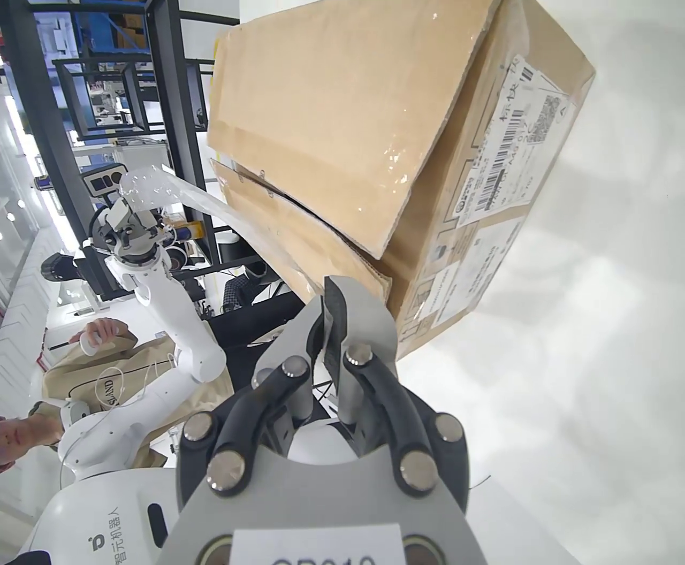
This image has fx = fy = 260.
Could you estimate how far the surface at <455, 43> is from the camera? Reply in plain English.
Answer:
From the viewpoint of this photo, the surface at <455, 43> is 0.095 m away.
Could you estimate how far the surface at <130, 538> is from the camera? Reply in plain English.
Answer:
From the viewpoint of this photo, the surface at <130, 538> is 0.321 m away.
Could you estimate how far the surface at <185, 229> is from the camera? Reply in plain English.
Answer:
From the viewpoint of this photo, the surface at <185, 229> is 0.943 m away.
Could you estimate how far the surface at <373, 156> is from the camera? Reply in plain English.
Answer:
From the viewpoint of this photo, the surface at <373, 156> is 0.131 m away.
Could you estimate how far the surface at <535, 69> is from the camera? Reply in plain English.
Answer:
From the viewpoint of this photo, the surface at <535, 69> is 0.115 m away.
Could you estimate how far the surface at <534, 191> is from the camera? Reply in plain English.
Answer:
From the viewpoint of this photo, the surface at <534, 191> is 0.210 m away.
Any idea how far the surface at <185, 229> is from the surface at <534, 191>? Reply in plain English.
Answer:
The real-world distance between the surface at <185, 229> and the surface at <534, 191> is approximately 1.034 m.
